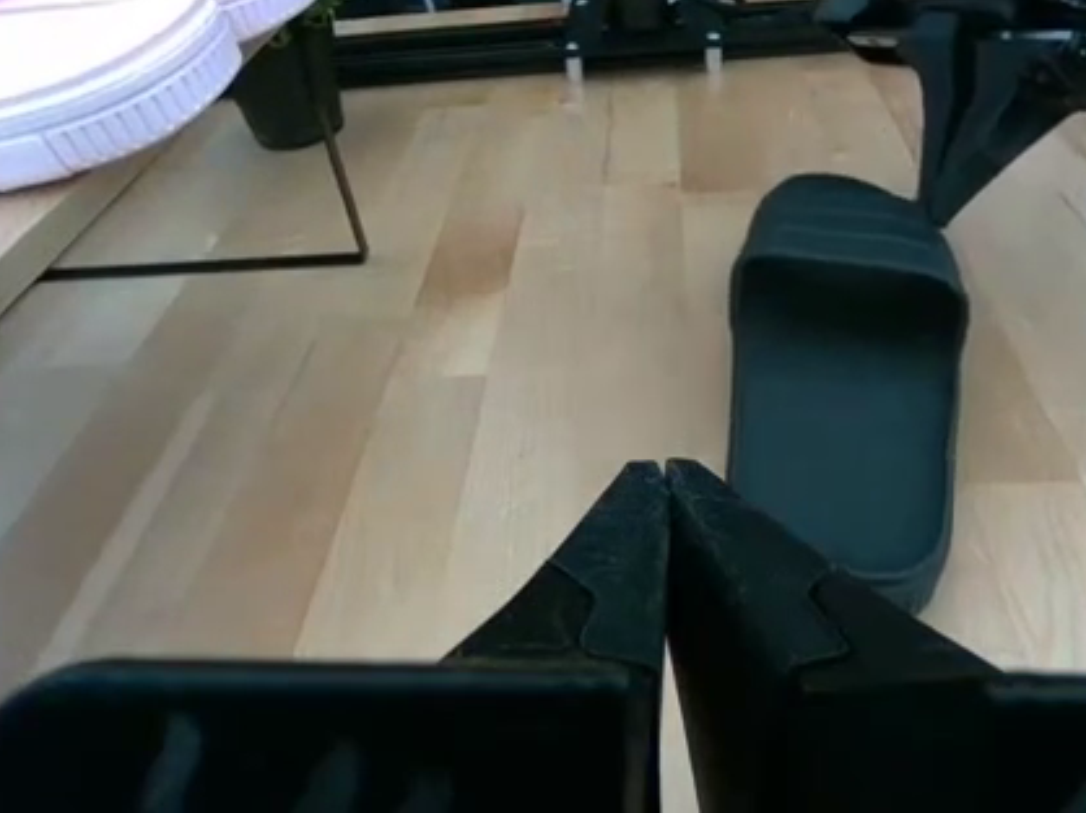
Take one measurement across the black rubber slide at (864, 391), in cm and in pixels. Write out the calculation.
Actual span ≈ 8.8 cm
Opposite edges: (733, 381), (956, 399)
Span in pixels = √((956 − 733)² + (399 − 381)²) = 224 px
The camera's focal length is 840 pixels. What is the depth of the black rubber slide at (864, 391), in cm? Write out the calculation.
Depth = focal length × actual span ÷ span in pixels = 840 × 8.8 ÷ 224 = 33.0 cm
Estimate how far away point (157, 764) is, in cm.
3.5
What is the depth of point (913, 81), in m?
0.61
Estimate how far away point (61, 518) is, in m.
0.35
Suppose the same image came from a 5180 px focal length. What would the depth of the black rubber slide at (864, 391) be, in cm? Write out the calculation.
Depth = focal length × actual span ÷ span in pixels = 5180 × 8.8 ÷ 224 = 203.5 cm
